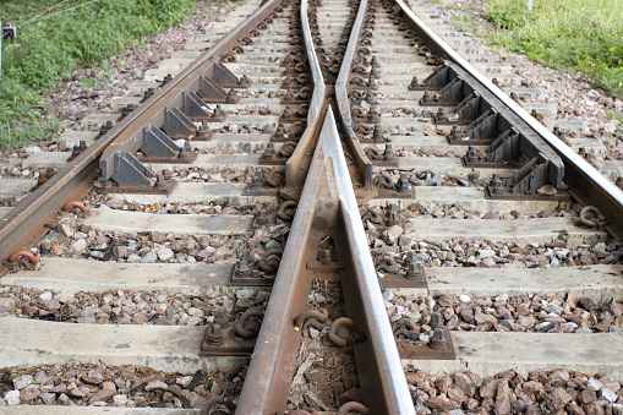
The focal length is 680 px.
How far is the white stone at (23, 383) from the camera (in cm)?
224.2
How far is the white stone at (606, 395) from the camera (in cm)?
218.4
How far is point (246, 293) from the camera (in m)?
2.752
